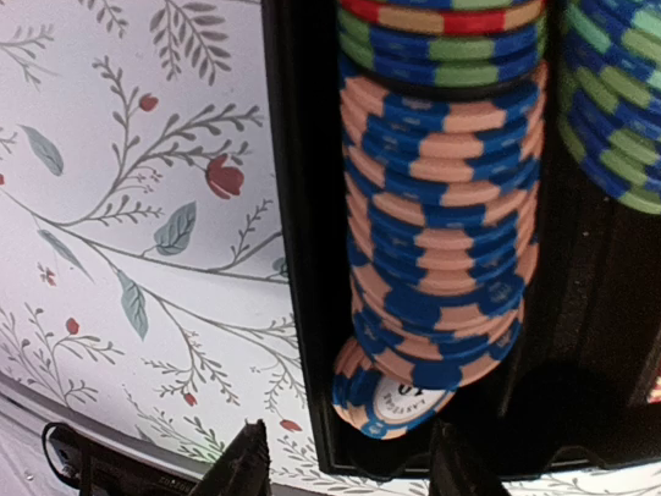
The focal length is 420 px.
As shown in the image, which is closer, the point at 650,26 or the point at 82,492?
the point at 650,26

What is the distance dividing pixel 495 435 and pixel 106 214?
0.459ft

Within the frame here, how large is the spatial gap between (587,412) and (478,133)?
95 mm

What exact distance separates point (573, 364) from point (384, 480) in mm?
67

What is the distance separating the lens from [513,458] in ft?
0.322

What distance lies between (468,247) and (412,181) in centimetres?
1.6

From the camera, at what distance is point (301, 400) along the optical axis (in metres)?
0.150

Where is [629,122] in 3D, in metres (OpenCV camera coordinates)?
(0.053, -0.022, 0.058)

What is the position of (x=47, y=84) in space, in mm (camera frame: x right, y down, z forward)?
(-97, -54, 111)

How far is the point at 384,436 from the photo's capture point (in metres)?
0.105

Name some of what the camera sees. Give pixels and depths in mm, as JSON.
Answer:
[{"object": "end chip", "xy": [389, 401], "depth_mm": 101}, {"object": "case wall", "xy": [285, 189], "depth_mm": 78}]

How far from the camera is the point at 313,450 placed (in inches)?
6.43

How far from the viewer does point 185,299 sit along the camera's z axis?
138 mm

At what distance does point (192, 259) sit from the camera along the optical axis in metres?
0.130

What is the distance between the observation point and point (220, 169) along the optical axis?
115 millimetres

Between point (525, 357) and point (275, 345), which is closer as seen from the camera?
point (525, 357)

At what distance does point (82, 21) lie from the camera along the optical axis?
0.329ft

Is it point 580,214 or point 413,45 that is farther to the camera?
point 580,214
